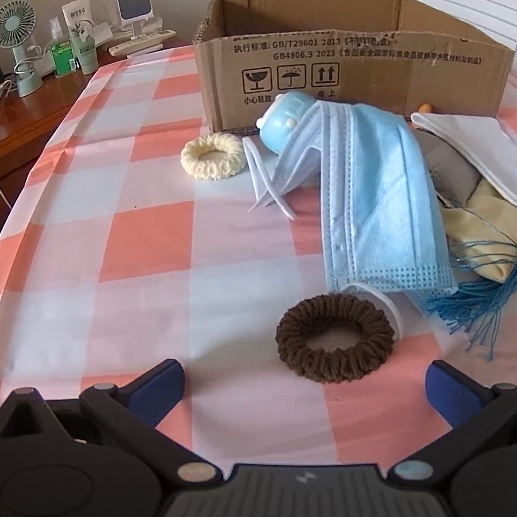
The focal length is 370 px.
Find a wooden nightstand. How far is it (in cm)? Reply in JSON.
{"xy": [27, 107], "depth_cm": 46.6}
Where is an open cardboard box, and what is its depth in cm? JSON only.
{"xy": [349, 68], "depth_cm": 23.2}
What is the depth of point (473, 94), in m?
0.260
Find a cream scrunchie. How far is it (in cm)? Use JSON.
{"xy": [212, 157], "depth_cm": 24.0}
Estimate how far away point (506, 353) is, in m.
0.153
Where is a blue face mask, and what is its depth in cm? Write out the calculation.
Pixel: (379, 206)
Opposite edges: (354, 285), (360, 104)
Apparent size = sqrt((360 - 354)^2 + (285 - 104)^2) = 181 px
Actual size ≈ 7.9 cm
Distance = focal length * actual size / apparent size = 370 * 7.9 / 181 = 16.1 cm
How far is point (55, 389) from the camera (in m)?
0.139
